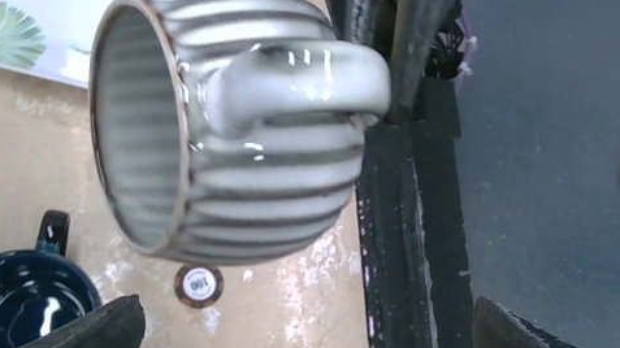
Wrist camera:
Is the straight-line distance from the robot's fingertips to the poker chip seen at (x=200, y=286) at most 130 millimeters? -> no
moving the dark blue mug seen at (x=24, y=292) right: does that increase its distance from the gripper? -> no
